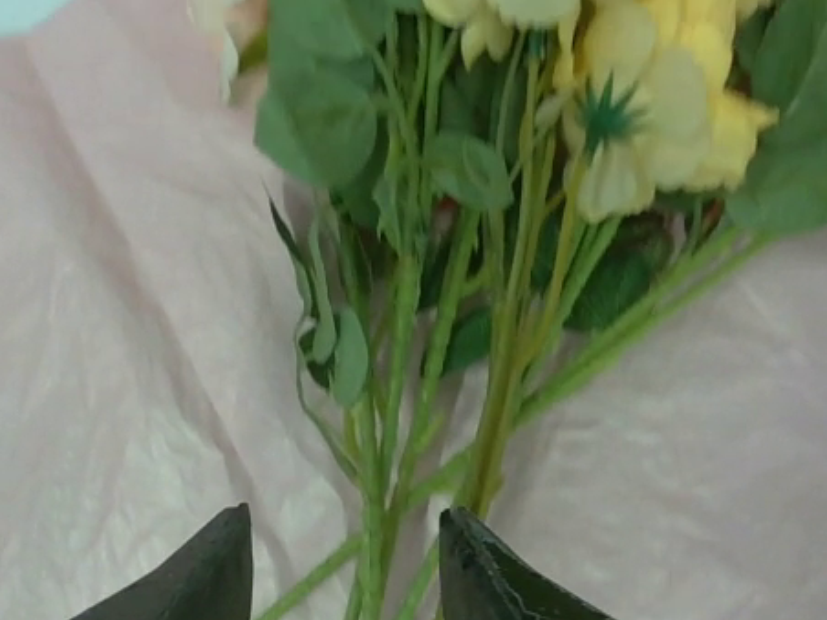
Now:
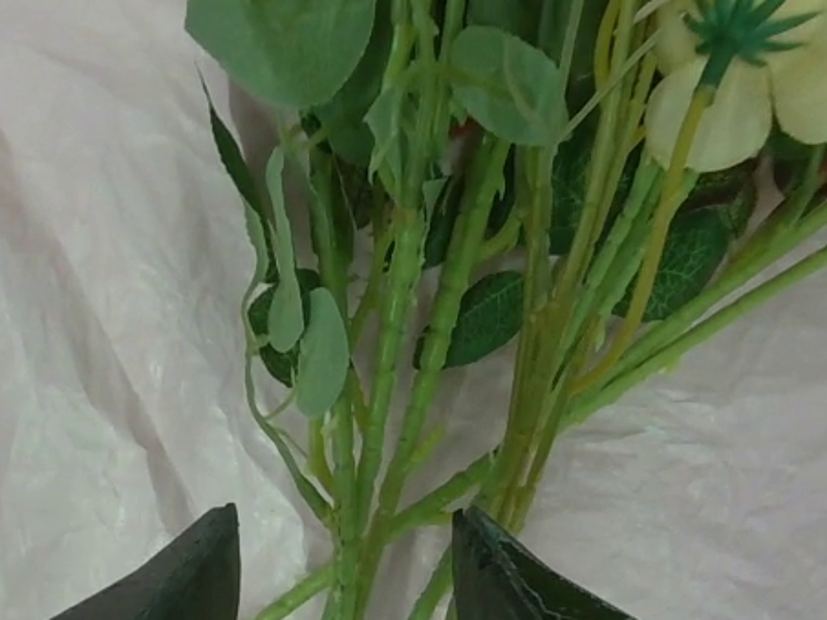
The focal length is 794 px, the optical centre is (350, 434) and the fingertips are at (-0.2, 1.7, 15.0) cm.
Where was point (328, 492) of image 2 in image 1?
[358, 464]
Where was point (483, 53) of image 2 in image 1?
[450, 149]
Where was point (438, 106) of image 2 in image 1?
[422, 186]
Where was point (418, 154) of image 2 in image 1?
[410, 217]
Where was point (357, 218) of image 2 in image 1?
[374, 270]
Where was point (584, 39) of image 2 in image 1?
[509, 131]
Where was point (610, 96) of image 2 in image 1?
[525, 166]
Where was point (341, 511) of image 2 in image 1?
[367, 476]
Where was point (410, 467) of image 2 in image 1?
[421, 448]
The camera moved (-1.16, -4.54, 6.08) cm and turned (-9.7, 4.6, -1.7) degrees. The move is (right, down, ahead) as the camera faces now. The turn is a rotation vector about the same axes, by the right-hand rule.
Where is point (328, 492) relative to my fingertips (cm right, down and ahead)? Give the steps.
Match in image 1: (358, 464)
Lens distortion: small
Corrected for the turn = (358, 464) rotated by (9.7, -4.6, 1.7) degrees = (295, 328)
Disparity in y = 328 − 492 = -164 px
Pixels from centre = 328 − 434 = -106 px
Depth = (focal length × move down − pixels from centre × move ahead) ÷ disparity = (794 × (-4.54) − (-106) × 6.08) ÷ (-164) = (-3604.76 − (-644.48)) ÷ (-164) = -2960.28 ÷ (-164) = 18.1 cm
Right of the camera = (x − centre x) × depth ÷ focal length = (328 − 350) × 18.1 ÷ 794 = -0.5 cm
Down from the camera = (y − centre y) × depth ÷ focal length = (492 − 434) × 18.1 ÷ 794 = 1.3 cm
From the fingertips = (right, down, depth) − fingertips = (-0.5, 1.3, 18.1) − (-0.2, 1.7, 15.0) = (-0.3, -0.4, 3.1) cm
Is that point where the fingertips would close? no
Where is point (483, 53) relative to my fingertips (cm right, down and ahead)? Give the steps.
Match in image 1: (450, 149)
Lens distortion: small
Corrected for the turn = (450, 149) rotated by (9.7, -4.6, 1.7) degrees = (402, -9)
Disparity in x = 402 − 483 = -81 px
Pixels from centre = 402 − 350 = 52 px
Depth = (focal length × move right − pixels from centre × move ahead) ÷ disparity = (794 × (-1.16) − 52 × 6.08) ÷ (-81) = (-921.04 − 316.16) ÷ (-81) = -1237.2 ÷ (-81) = 15.3 cm
Right of the camera = (x − centre x) × depth ÷ focal length = (483 − 350) × 15.3 ÷ 794 = 2.6 cm
Down from the camera = (y − centre y) × depth ÷ focal length = (53 − 434) × 15.3 ÷ 794 = -7.3 cm
From the fingertips = (right, down, depth) − fingertips = (2.6, -7.3, 15.3) − (-0.2, 1.7, 15.0) = (2.8, -9.0, 0.3) cm
Is that point where the fingertips would close? no
